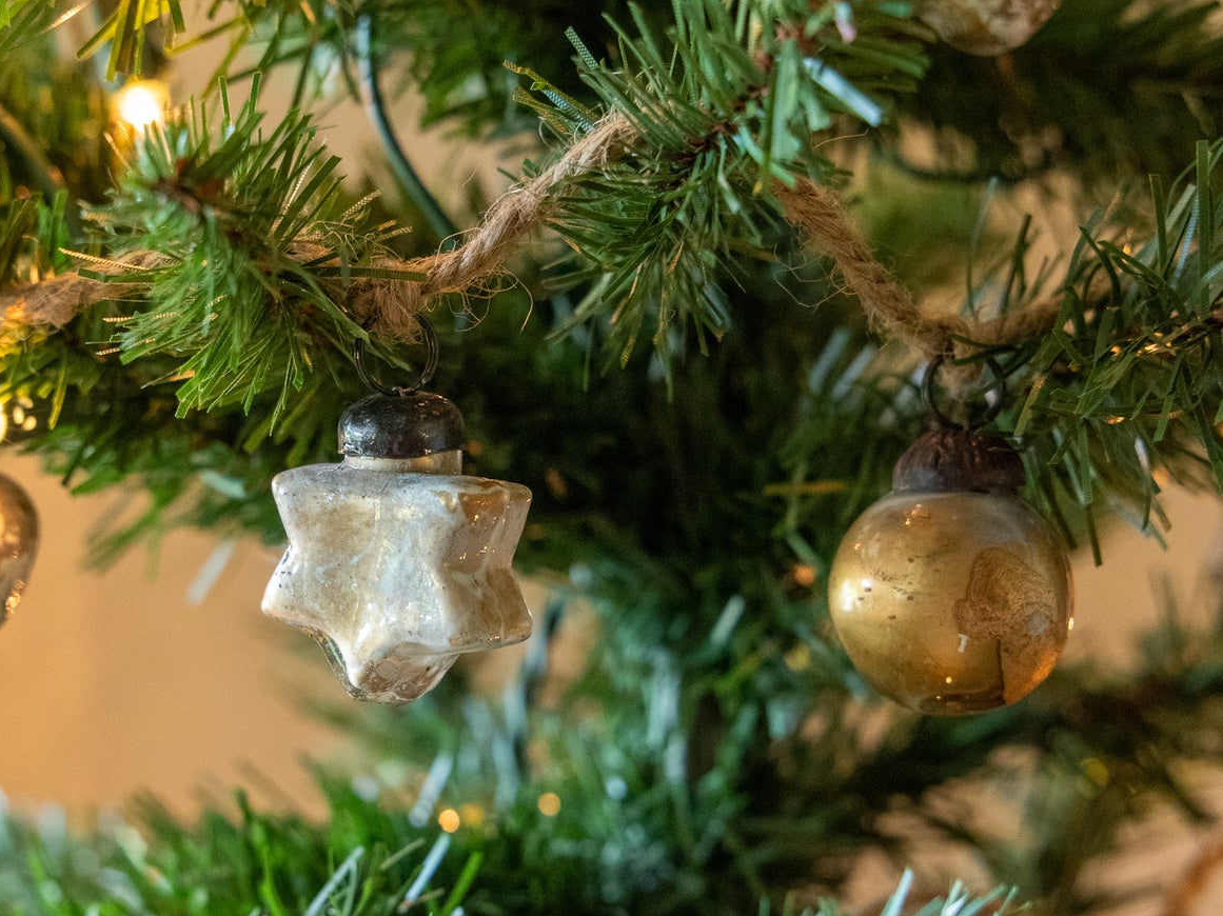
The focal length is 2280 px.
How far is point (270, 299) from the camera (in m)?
0.273
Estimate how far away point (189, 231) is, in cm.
25.5
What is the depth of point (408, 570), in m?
0.278
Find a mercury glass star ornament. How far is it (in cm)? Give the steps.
Pixel: (398, 551)
Opposite edges: (392, 395), (401, 702)
Size in pixels = √((401 − 392)² + (702 − 395)²) = 307 px
Real size ≈ 3.8 cm
Depth = focal length × real size ÷ size in pixels = 2280 × 3.8 ÷ 307 = 28.2 cm
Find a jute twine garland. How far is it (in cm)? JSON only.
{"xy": [497, 249], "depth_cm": 27.7}
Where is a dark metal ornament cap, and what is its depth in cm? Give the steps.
Pixel: (960, 463)
Opposite edges: (899, 462), (1021, 465)
Size in pixels = √((1021 − 899)² + (465 − 462)²) = 122 px
Real size ≈ 1.6 cm
Depth = focal length × real size ÷ size in pixels = 2280 × 1.6 ÷ 122 = 29.9 cm
